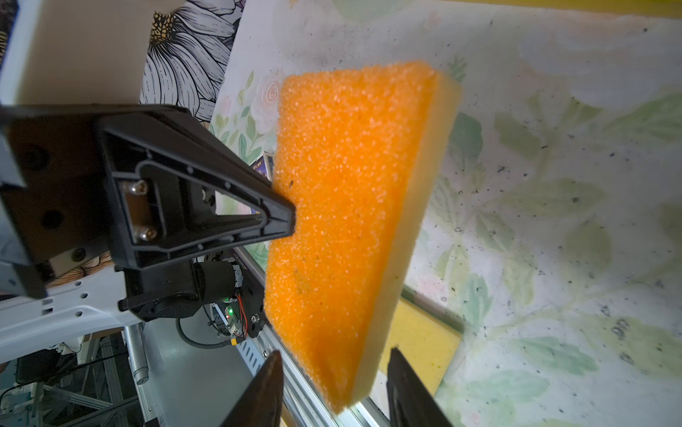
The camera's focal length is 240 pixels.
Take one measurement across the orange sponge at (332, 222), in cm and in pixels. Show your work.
True span: about 11.4 cm
Edges: (293, 354), (379, 66)
Span in the image = sqrt((379 - 293)^2 + (354 - 66)^2) = 301 px
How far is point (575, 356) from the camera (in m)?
0.17
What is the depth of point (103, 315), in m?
0.26
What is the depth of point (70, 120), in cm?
8.4
